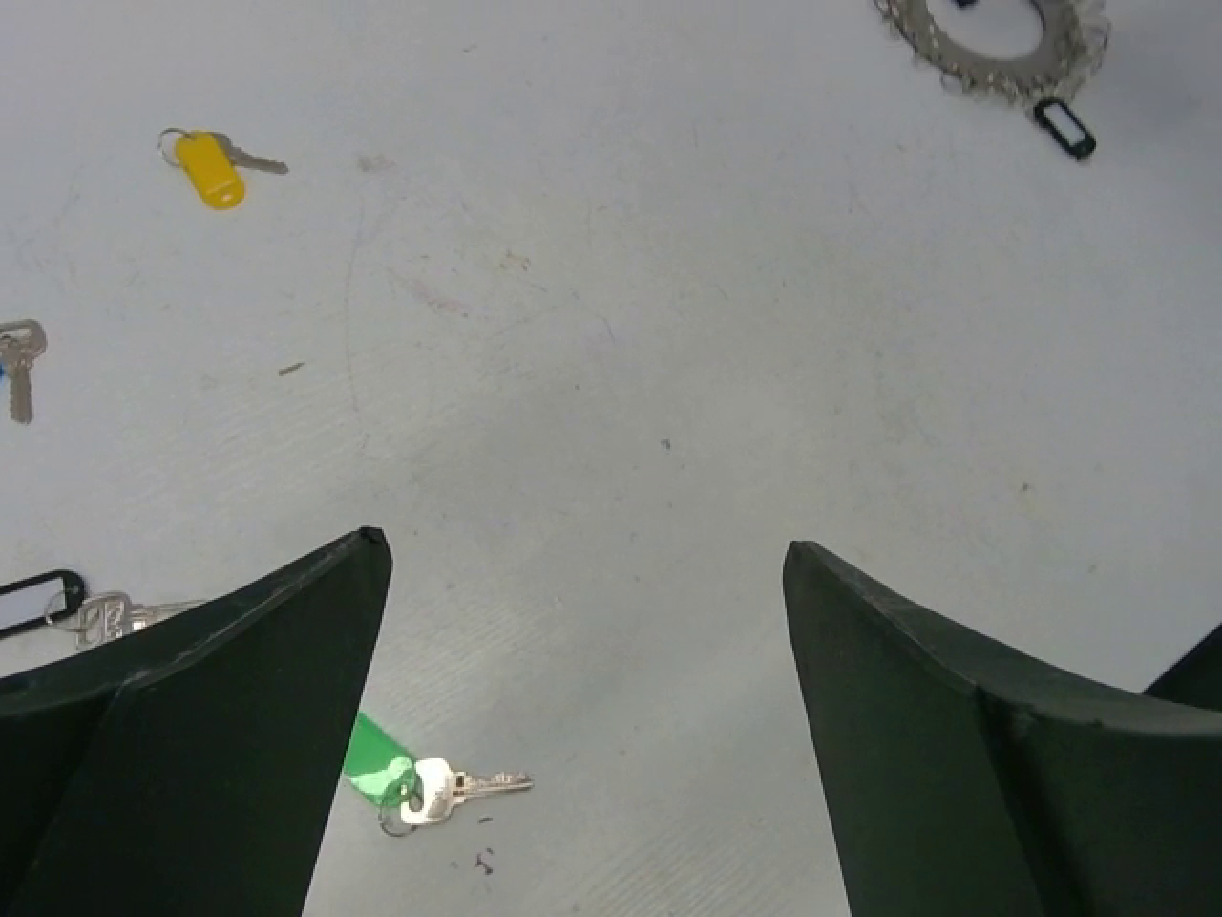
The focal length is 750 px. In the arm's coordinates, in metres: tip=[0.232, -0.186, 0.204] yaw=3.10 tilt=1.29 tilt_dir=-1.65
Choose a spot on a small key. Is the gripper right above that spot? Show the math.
Small key: pixel (239, 157)
Where the gripper would land: (534, 677)
Gap right in the image: about -0.173 m
Gap up in the image: about 0.261 m
Image right, in the arm's axes = (cos(yaw), sin(yaw)) = (cos(3.10), sin(3.10)) = (-0.999, 0.042)
Image up, in the arm's axes = (-sin(yaw), cos(yaw)) = (-0.042, -0.999)
Move = gap right * image right + gap up * image up = -0.173 * (-0.999, 0.042) + 0.261 * (-0.042, -0.999) = (0.162, -0.268) m
Target = tip + move = (0.232, -0.186) + (0.162, -0.268) = (0.394, -0.454) m
Length of the move = sqrt(0.162^2 + (-0.268)^2) = 0.313 m
Lined up (within 0.02 m)? 0.313 >= 0.02, so no
